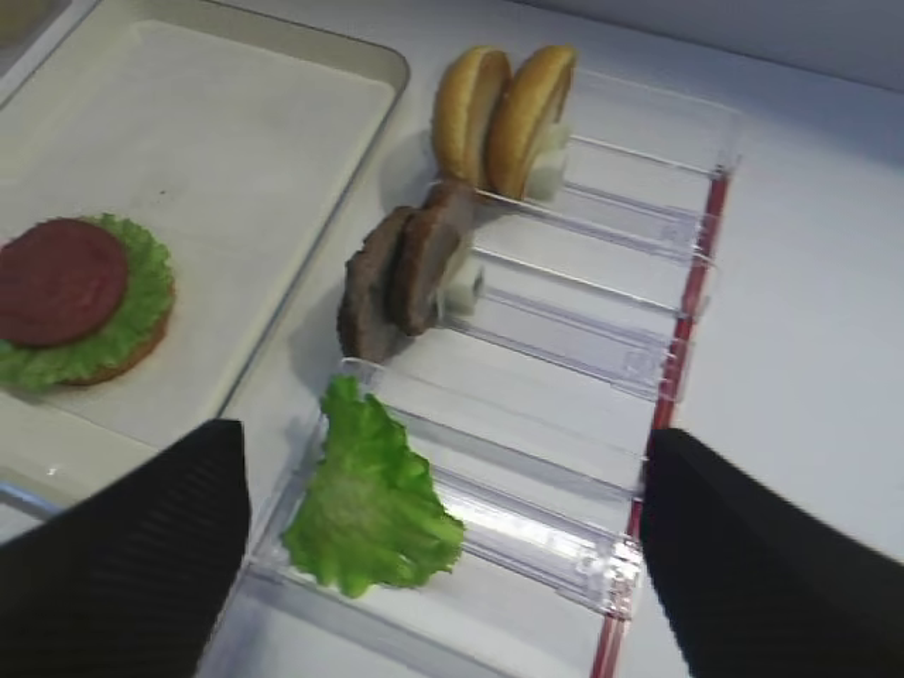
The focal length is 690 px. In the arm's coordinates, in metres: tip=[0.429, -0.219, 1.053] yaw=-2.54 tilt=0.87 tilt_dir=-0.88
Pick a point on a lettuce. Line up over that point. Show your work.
Lettuce: pixel (370, 503)
Going straight down, the gripper lands at: (504, 606)
Offset right in the image ≈ -0.055 m
Offset up in the image ≈ 0.037 m
Image right, in the arm's axes = (cos(yaw), sin(yaw)) = (cos(-2.54), sin(-2.54)) = (-0.824, -0.566)
Image up, in the arm's axes = (-sin(yaw), cos(yaw)) = (0.566, -0.824)
Move = offset right × image right + offset up × image up = -0.055 × (-0.824, -0.566) + 0.037 × (0.566, -0.824) = (0.066, 0.001) m
Goal = tip + move = (0.429, -0.219) + (0.066, 0.001) = (0.495, -0.218) m
Distance to move = √(0.066² + 0.001²) = 0.066 m
Already lined up (within 0.02 m)? 0.066 ≥ 0.02, so no
